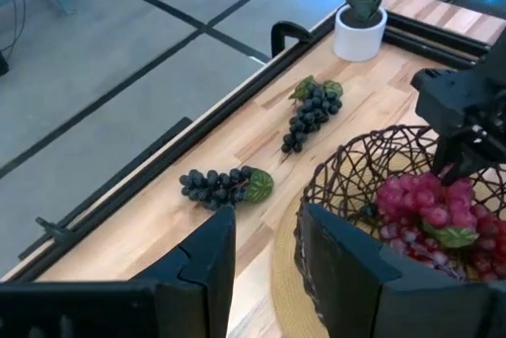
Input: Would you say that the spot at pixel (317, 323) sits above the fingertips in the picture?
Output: no
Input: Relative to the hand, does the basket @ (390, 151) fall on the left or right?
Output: right
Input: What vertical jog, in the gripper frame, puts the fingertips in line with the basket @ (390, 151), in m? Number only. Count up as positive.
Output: -0.080
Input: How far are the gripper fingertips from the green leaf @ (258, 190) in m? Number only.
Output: 0.376
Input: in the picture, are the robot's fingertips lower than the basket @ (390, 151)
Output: yes
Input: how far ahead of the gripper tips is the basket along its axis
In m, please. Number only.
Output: 0.325
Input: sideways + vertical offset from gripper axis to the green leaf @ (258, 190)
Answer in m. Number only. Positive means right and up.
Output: (0.019, -0.148)
